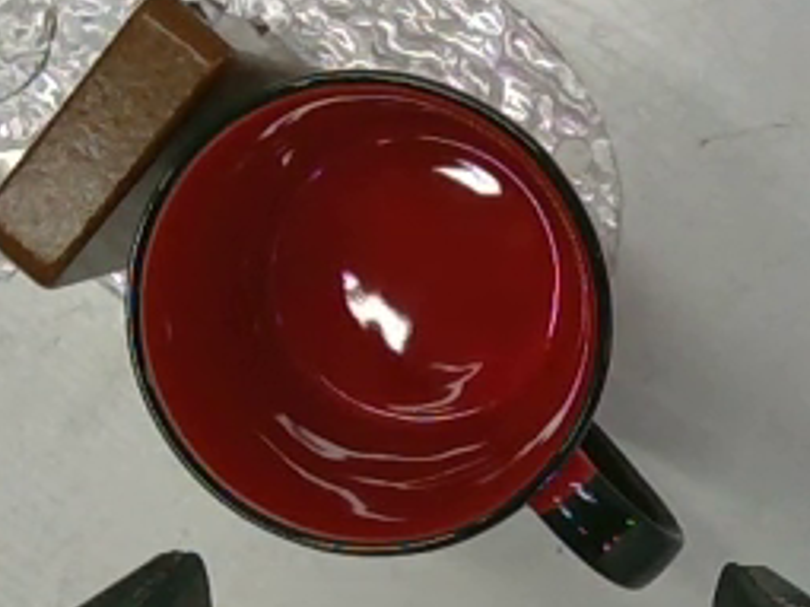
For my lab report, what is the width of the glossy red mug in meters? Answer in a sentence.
To fit around the glossy red mug, the fingers should spread 0.089 metres.
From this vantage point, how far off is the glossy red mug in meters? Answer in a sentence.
Seen from the camera, the glossy red mug lies at a depth of 0.306 metres.
